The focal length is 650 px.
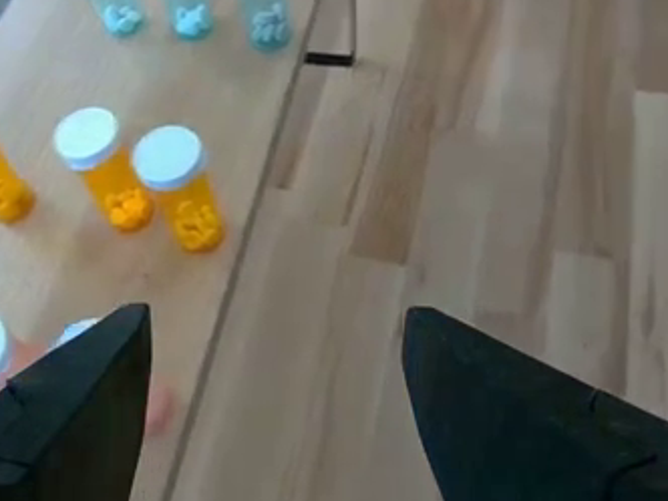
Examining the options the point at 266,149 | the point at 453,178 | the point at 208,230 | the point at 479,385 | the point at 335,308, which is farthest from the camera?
the point at 453,178

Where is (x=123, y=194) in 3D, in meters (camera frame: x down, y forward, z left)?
(-0.025, 0.282, 0.094)

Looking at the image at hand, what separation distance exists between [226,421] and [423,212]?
19.6 cm

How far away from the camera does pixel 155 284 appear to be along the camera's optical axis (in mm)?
282

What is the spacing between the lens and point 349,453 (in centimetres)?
39.1

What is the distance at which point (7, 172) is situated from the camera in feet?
0.938

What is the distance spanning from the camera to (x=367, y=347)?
42.3 cm

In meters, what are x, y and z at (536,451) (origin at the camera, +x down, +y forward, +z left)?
(0.022, 0.076, -0.022)

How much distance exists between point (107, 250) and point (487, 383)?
241mm

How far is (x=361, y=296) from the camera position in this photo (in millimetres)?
440

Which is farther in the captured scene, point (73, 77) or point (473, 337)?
point (73, 77)

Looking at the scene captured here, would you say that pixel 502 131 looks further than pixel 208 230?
Yes

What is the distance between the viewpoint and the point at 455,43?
0.543 m

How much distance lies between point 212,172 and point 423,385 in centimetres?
22.9

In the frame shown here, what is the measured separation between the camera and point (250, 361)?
0.421 m

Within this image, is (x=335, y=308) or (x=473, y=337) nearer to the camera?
(x=473, y=337)

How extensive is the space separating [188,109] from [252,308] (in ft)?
0.517

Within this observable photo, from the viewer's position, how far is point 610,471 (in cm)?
6.6

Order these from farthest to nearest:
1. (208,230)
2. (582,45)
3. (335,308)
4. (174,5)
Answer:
1. (582,45)
2. (335,308)
3. (174,5)
4. (208,230)

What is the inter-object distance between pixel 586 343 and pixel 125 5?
337mm

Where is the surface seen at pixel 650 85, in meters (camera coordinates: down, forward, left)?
(-0.121, 0.511, -0.228)

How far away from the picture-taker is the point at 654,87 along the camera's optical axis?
509mm

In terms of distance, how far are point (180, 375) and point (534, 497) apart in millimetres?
205
